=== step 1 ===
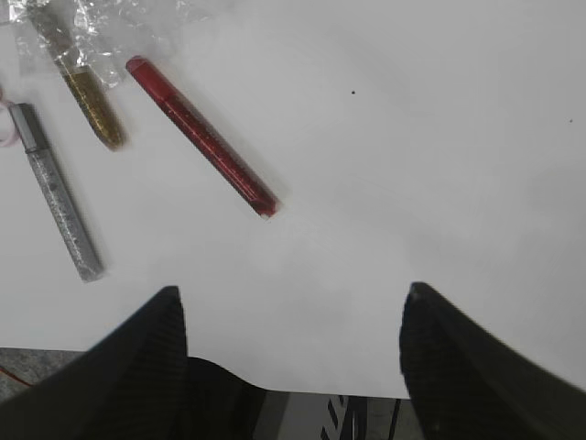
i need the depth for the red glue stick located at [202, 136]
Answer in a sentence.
From where the picture was taken, the red glue stick located at [202, 136] is about 28.1 cm away.

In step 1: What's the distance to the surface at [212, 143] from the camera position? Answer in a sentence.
Seen from the camera, the surface at [212, 143] lies at a depth of 28.2 cm.

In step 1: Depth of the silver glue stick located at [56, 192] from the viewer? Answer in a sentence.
The distance from the camera to the silver glue stick located at [56, 192] comes out to 31.0 cm.

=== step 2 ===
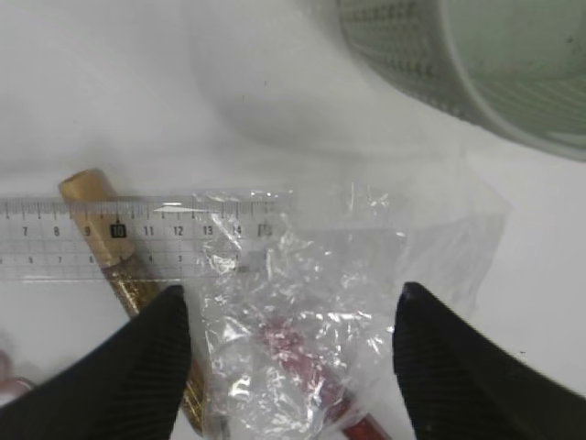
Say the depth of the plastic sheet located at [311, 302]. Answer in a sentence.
The camera is separated from the plastic sheet located at [311, 302] by 19.3 cm.

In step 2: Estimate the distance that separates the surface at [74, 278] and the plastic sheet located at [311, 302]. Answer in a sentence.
The surface at [74, 278] and the plastic sheet located at [311, 302] are 9.3 cm apart.

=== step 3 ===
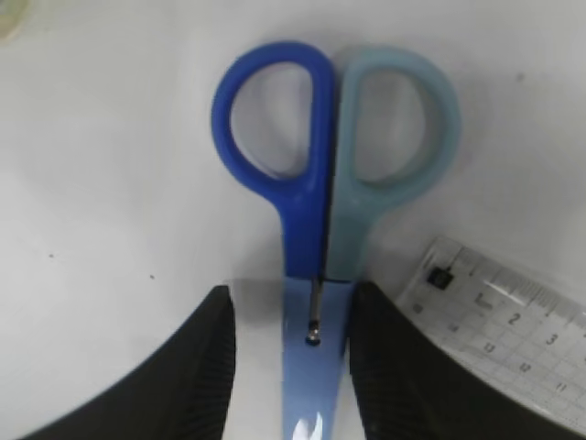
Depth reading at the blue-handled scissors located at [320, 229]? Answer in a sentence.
The distance from the camera to the blue-handled scissors located at [320, 229] comes out to 10.6 cm.

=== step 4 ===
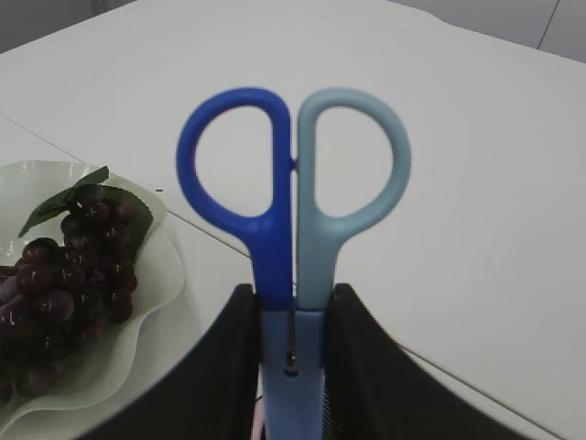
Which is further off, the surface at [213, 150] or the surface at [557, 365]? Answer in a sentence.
Checking the surface at [213, 150] against the surface at [557, 365], the farther from the camera turns out to be the surface at [213, 150].

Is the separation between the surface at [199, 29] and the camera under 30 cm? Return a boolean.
False

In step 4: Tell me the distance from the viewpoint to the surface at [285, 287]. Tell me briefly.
The surface at [285, 287] is at a depth of 10.7 cm.

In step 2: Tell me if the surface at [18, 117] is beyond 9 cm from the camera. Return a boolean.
True

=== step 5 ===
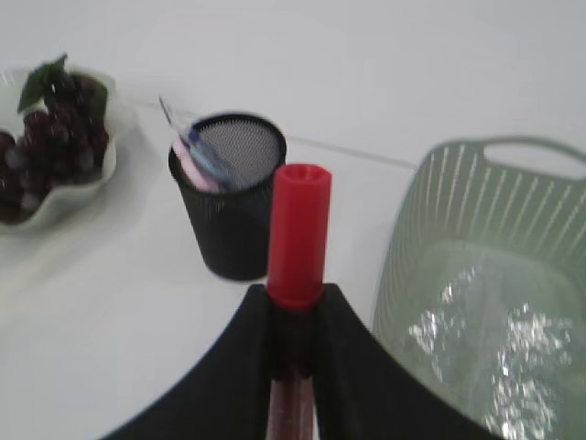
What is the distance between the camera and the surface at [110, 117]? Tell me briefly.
The surface at [110, 117] sits 45.4 cm from the camera.

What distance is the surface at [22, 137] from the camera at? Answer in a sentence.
In this image, the depth of the surface at [22, 137] is roughly 37.3 cm.

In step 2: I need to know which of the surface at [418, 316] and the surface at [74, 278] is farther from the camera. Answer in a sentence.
Of the surface at [418, 316] and the surface at [74, 278], the more distant from the viewpoint is the surface at [74, 278].

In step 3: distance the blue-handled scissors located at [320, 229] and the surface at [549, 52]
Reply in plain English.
Straight-line distance, the blue-handled scissors located at [320, 229] to the surface at [549, 52]: 6.0 cm.

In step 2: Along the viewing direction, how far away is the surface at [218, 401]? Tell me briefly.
The depth at the surface at [218, 401] is 19.1 cm.

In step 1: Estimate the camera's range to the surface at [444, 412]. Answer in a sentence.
The z-distance from the camera to the surface at [444, 412] is 9.1 cm.

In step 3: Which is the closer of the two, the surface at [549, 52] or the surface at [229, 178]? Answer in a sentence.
Between the surface at [549, 52] and the surface at [229, 178], the one more in the foreground is the surface at [549, 52].

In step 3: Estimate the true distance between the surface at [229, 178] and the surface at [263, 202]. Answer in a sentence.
The segment joining the surface at [229, 178] and the surface at [263, 202] has a length of 1.0 cm.

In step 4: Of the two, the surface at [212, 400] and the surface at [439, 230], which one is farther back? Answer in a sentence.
Between the surface at [212, 400] and the surface at [439, 230], the object deeper in the scene is the surface at [439, 230].

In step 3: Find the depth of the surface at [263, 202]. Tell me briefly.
The depth at the surface at [263, 202] is 11.3 cm.

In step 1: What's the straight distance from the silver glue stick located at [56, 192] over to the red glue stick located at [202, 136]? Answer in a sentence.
The real-world distance between the silver glue stick located at [56, 192] and the red glue stick located at [202, 136] is approximately 11.5 cm.

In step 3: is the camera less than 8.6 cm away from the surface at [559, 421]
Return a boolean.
False

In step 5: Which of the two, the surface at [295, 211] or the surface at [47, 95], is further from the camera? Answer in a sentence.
In terms of distance to the camera, between the surface at [295, 211] and the surface at [47, 95] the larger belongs to the surface at [47, 95].

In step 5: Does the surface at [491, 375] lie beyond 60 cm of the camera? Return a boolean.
False

